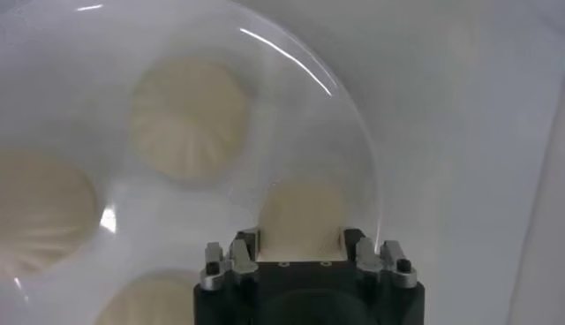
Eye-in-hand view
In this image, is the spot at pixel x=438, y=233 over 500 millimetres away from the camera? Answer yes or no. no
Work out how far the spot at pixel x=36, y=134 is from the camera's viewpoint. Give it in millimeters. Maybe 188 millimetres.
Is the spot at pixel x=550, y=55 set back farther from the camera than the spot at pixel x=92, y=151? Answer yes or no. yes
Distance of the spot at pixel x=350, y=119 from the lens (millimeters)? I'd estimate 226 millimetres.
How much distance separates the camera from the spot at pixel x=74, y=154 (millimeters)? The depth is 197 millimetres.
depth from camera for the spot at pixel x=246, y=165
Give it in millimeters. It's roughly 227 millimetres from the lens.
